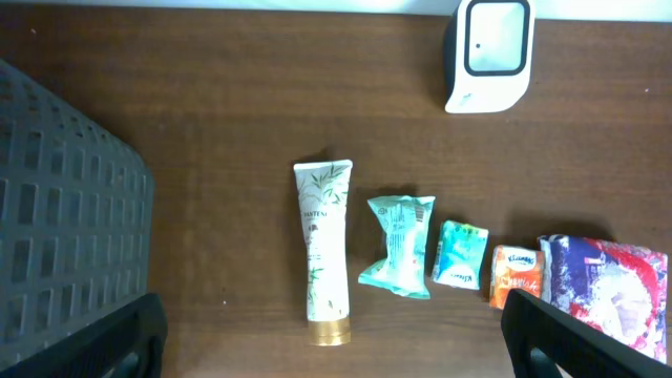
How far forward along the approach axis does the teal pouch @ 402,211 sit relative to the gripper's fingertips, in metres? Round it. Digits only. 0.28
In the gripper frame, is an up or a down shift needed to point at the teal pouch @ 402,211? down
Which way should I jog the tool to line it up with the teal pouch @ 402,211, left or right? right
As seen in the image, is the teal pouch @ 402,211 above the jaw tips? Yes
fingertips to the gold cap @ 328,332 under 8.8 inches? No
